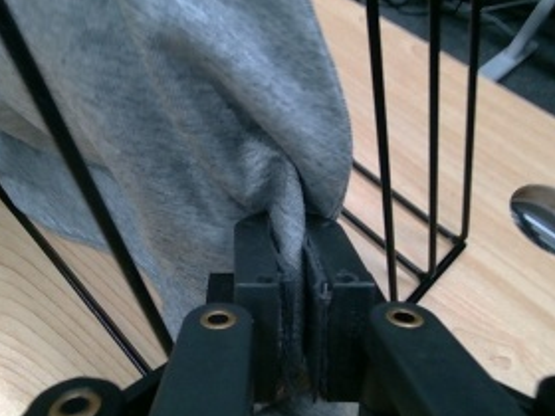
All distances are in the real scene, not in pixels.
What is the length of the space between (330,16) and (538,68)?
1.41m

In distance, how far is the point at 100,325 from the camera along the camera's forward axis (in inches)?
7.06

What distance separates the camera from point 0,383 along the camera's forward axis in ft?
0.53

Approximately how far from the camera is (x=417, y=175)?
0.842ft

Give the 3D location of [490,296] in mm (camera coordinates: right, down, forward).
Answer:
(105, 44, 219)

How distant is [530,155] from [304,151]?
9.41 inches

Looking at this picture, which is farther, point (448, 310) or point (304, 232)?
point (448, 310)

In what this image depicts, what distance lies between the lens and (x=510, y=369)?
0.20 m

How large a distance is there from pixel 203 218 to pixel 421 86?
24.0cm

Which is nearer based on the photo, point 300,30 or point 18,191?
point 300,30

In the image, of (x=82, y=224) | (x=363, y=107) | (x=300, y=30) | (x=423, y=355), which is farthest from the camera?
(x=363, y=107)

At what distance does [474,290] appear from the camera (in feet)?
0.72

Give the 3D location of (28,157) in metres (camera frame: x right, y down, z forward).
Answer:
(-0.125, -0.025, 0.207)

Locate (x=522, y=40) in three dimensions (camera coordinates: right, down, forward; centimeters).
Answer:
(74.4, -51.2, 138.0)

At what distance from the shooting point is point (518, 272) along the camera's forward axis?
229 mm

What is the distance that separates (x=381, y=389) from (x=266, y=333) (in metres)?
0.02

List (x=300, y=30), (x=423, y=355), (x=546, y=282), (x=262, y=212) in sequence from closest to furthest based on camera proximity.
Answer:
(x=423, y=355) → (x=300, y=30) → (x=262, y=212) → (x=546, y=282)

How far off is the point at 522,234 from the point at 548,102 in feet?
4.44

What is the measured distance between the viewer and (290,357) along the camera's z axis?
91 millimetres

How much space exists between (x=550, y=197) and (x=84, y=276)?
0.26 m

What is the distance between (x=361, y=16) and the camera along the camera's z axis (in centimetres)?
34.5

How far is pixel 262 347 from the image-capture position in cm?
7.7

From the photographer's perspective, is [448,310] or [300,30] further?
[448,310]
